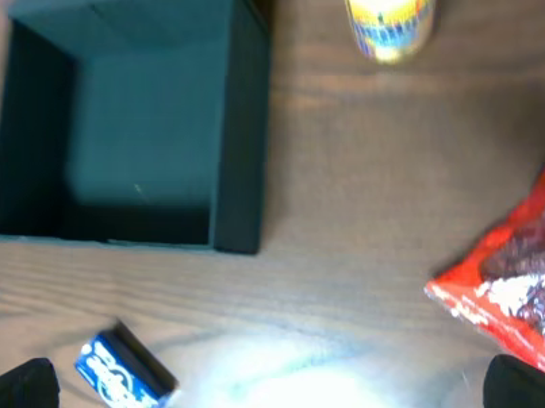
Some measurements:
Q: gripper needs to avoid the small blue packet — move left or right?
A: right
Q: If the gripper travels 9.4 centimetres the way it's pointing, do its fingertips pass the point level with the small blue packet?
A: no
